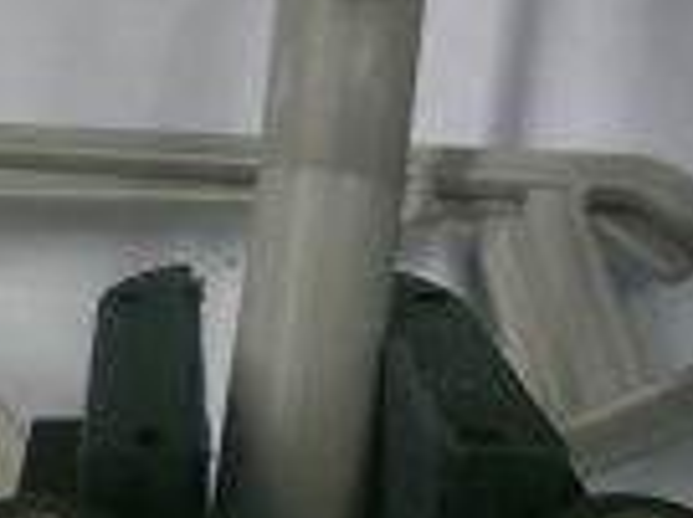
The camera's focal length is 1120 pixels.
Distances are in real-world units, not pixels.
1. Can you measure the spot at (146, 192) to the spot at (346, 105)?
roughly 15.6 cm
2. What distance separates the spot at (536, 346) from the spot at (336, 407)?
roughly 12.3 cm
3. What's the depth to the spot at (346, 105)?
roughly 9.8 cm
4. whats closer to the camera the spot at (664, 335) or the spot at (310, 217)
the spot at (310, 217)
